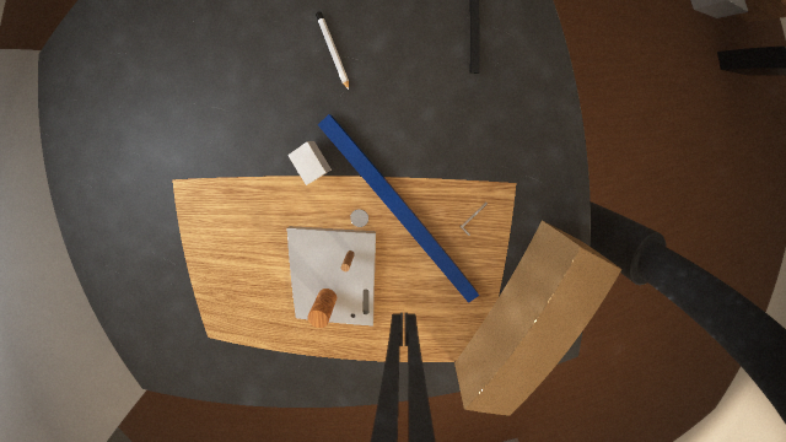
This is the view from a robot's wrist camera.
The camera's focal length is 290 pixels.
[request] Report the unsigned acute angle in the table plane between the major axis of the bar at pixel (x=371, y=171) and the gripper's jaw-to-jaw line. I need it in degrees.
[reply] 52
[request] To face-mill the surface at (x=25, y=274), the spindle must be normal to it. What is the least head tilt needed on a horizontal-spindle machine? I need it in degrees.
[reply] 0
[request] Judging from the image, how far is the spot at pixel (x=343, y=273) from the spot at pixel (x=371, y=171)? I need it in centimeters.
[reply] 13.0
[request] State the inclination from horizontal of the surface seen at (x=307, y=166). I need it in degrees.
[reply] 0
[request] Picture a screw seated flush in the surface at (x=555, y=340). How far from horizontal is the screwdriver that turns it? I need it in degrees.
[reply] 90
